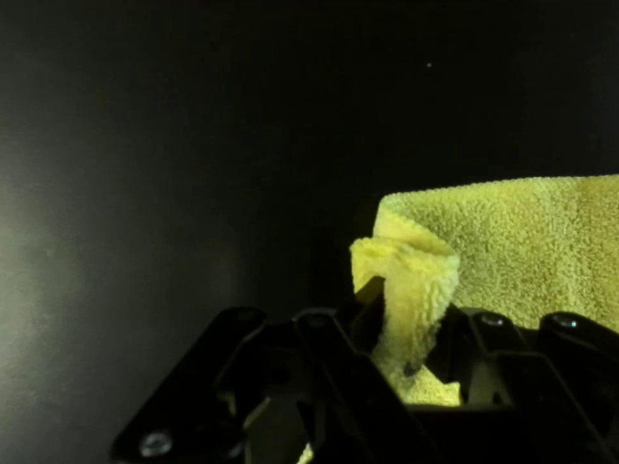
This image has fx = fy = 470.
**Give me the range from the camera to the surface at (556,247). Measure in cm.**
16.7

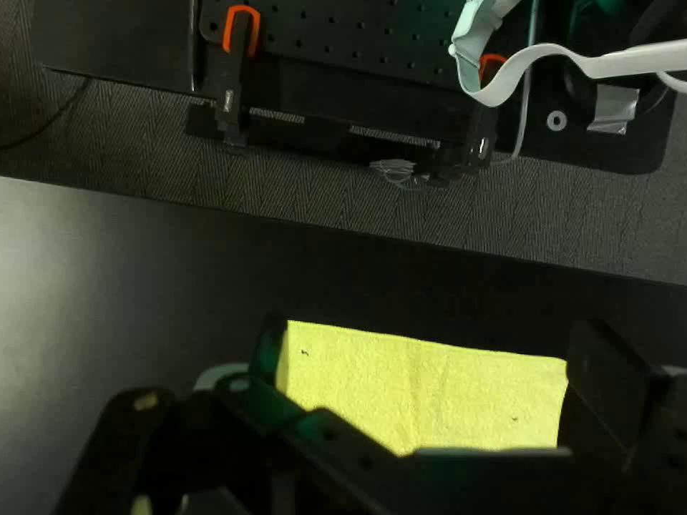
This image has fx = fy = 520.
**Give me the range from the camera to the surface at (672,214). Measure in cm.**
133.0

